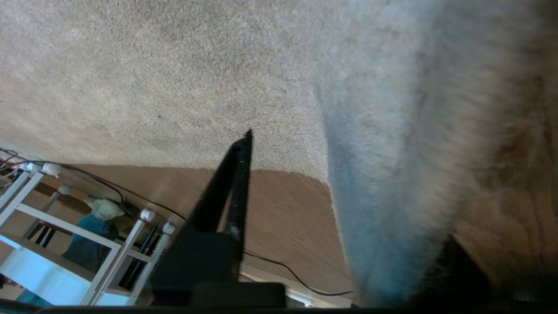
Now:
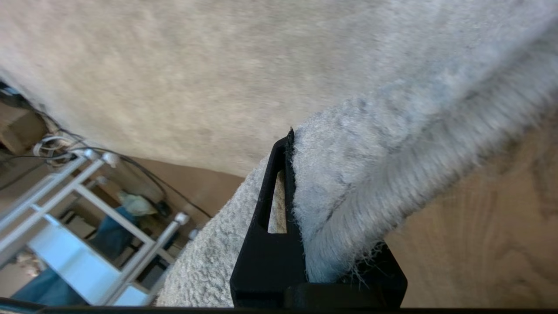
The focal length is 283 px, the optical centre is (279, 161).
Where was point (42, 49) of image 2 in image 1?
out of view
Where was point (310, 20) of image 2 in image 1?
out of view
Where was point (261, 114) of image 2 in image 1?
[125, 96]
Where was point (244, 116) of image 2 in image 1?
[115, 102]
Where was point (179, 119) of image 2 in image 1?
[70, 118]
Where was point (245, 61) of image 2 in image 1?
[62, 32]
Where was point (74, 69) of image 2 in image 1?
out of view
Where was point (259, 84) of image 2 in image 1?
[97, 60]
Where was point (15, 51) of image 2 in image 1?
out of view
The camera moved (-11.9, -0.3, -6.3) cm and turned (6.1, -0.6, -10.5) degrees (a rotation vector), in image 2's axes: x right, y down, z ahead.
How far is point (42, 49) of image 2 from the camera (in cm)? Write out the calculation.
Match in image 1: out of view, so can't triangulate
Depth ≈ 54.3 cm
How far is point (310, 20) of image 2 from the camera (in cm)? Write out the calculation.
Match in image 1: out of view, so can't triangulate
Depth ≈ 23.6 cm
